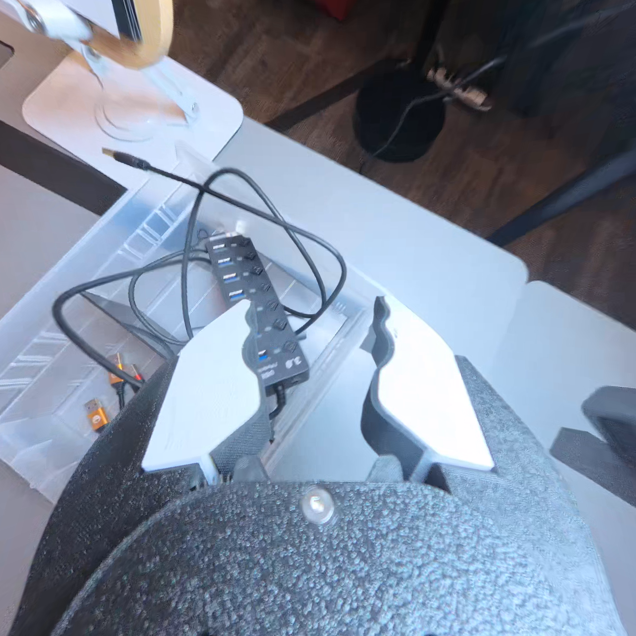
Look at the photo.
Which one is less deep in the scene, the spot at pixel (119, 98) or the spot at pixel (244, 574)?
the spot at pixel (244, 574)
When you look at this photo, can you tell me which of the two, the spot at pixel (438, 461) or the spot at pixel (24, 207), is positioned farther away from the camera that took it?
the spot at pixel (24, 207)
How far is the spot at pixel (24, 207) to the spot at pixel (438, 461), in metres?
0.465 metres
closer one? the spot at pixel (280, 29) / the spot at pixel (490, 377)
the spot at pixel (490, 377)
